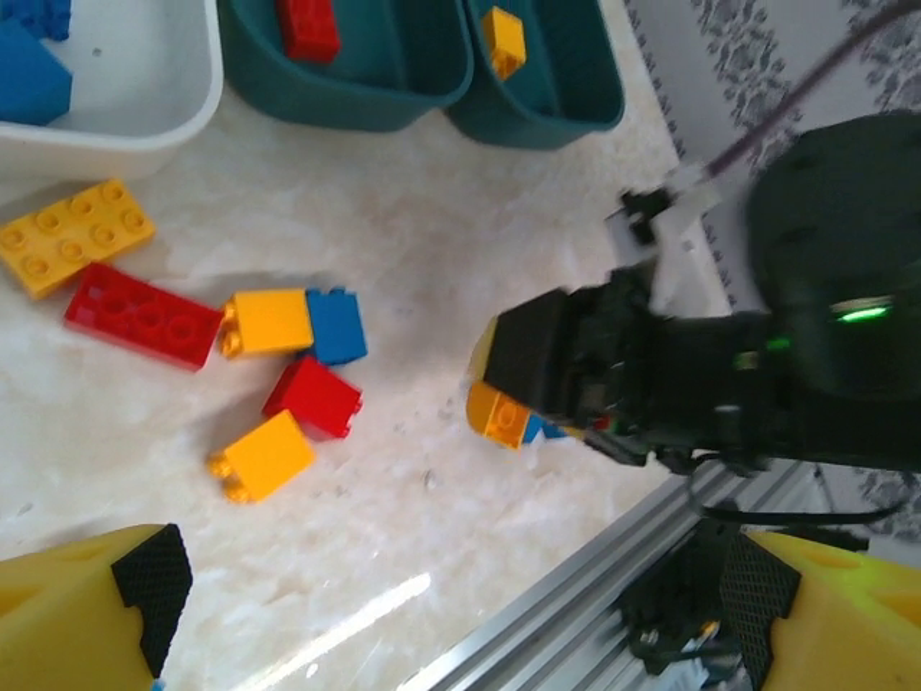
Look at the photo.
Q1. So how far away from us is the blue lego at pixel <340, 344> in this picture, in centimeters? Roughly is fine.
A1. Roughly 32cm.

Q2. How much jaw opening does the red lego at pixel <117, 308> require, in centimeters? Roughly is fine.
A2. Roughly 3cm.

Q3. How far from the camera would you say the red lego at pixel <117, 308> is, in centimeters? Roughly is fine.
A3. Roughly 27cm.

